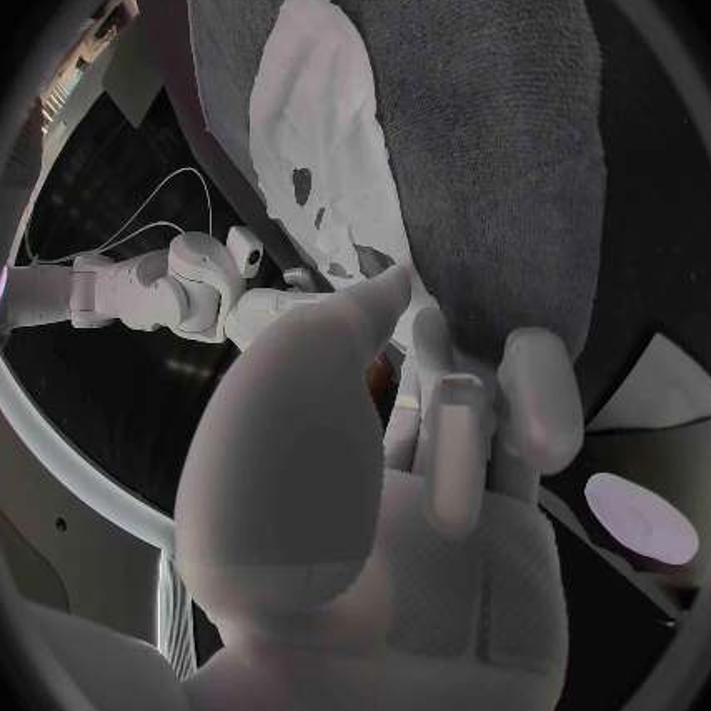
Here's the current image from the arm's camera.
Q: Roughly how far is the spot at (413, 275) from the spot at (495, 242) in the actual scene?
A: about 62 millimeters
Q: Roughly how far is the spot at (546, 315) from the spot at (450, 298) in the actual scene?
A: about 55 millimeters
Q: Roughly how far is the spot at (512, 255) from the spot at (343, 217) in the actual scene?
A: about 107 millimeters
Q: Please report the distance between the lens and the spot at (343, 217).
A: about 139 millimeters
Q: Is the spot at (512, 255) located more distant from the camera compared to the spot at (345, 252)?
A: no
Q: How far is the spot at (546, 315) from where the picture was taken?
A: about 67 millimeters
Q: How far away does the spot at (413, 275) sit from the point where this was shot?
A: about 128 millimeters
